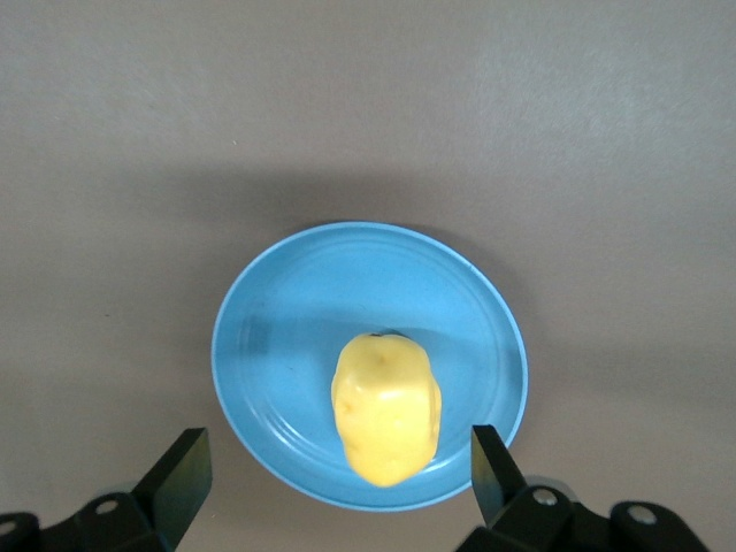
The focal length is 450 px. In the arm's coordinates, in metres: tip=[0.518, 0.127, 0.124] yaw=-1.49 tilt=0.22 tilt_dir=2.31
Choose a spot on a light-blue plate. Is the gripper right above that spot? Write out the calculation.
Light-blue plate: at (340, 281)
Spot straight below the gripper: (385, 322)
Gap right in the image: about -0.028 m
Gap up in the image: about 0.027 m
Image right, in the arm's axes = (cos(yaw), sin(yaw)) = (cos(-1.49), sin(-1.49)) = (0.081, -0.997)
Image up, in the arm's axes = (-sin(yaw), cos(yaw)) = (0.997, 0.081)
Move = gap right * image right + gap up * image up = -0.028 * (0.081, -0.997) + 0.027 * (0.997, 0.081) = (0.025, 0.030) m
Goal = tip + move = (0.518, 0.127) + (0.025, 0.030) = (0.543, 0.157) m
Length of the move = sqrt(0.025^2 + 0.030^2) = 0.039 m
Lined up (within 0.02 m)? 0.039 >= 0.02, so no
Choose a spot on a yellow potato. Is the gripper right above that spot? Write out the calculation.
Yellow potato: at (386, 399)
Spot straight below the gripper: (385, 322)
Gap right in the image: about 0.007 m
Gap up in the image: about -0.028 m
Image right, in the arm's axes = (cos(yaw), sin(yaw)) = (cos(-1.49), sin(-1.49)) = (0.081, -0.997)
Image up, in the arm's axes = (-sin(yaw), cos(yaw)) = (0.997, 0.081)
Move = gap right * image right + gap up * image up = 0.007 * (0.081, -0.997) + (-0.028) * (0.997, 0.081) = (-0.027, -0.009) m
Goal = tip + move = (0.518, 0.127) + (-0.027, -0.009) = (0.491, 0.118) m
Length of the move = sqrt((-0.027)^2 + (-0.009)^2) = 0.028 m
Lined up (within 0.02 m)? 0.028 >= 0.02, so no
